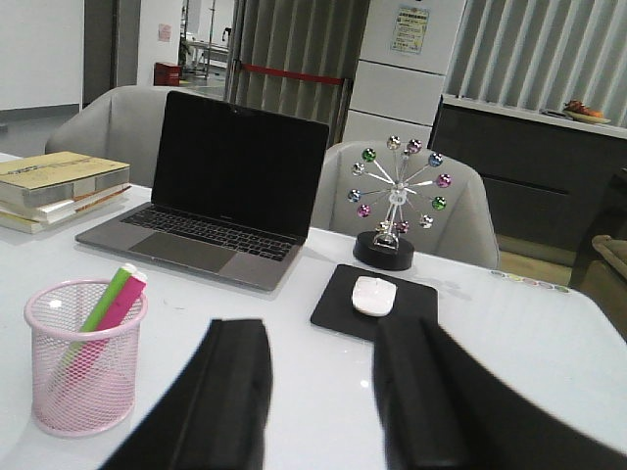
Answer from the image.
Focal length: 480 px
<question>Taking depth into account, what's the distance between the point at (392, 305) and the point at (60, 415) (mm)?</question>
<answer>440 millimetres</answer>
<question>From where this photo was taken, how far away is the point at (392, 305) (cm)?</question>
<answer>68.9 centimetres</answer>
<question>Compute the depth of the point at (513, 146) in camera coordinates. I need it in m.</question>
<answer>3.208 metres</answer>
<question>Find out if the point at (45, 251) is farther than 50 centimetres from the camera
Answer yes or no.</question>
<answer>Yes</answer>
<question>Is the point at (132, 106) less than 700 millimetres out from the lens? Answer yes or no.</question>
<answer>No</answer>
